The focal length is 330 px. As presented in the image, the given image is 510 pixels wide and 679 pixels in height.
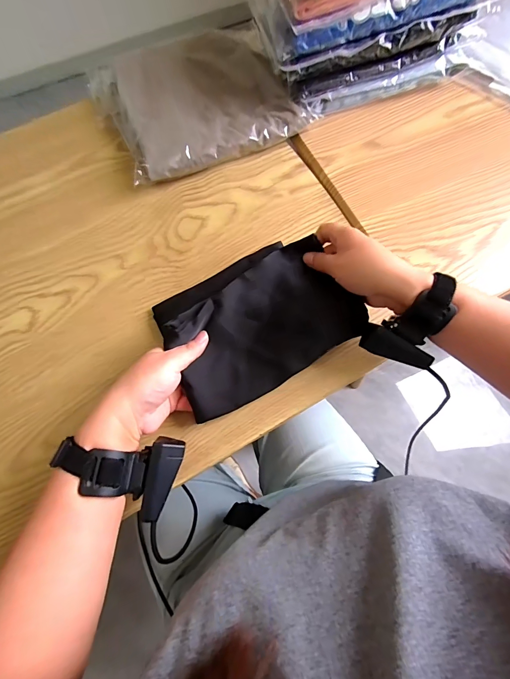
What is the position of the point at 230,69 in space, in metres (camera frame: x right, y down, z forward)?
(-0.038, -0.413, 0.510)

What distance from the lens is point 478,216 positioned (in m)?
0.442

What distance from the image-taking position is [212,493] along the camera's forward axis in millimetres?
557

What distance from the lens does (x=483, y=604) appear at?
6.43 inches

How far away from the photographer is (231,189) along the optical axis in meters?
0.474

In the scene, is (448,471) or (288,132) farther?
(448,471)

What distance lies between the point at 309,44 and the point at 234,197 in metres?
0.204

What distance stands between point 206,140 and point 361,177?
0.222m

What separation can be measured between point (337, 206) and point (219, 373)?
11.28 inches

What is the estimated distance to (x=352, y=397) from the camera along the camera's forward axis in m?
1.108

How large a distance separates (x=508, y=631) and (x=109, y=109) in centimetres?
70.1

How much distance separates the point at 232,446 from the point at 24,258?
14.68 inches

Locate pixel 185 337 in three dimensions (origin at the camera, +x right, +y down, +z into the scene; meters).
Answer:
(-0.067, -0.002, 0.326)

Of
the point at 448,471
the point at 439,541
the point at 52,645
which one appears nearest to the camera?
the point at 439,541

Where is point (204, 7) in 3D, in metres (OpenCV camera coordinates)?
(-0.183, -1.206, 1.213)

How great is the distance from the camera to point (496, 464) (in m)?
1.055

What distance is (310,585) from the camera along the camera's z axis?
0.205 meters

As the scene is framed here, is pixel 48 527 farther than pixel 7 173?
No

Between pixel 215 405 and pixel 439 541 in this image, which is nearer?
pixel 439 541

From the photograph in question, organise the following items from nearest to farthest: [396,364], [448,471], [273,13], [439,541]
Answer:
[439,541], [273,13], [448,471], [396,364]

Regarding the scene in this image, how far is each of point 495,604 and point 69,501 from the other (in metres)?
0.277

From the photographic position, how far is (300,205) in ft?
1.516

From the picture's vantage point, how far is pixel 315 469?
0.524 metres
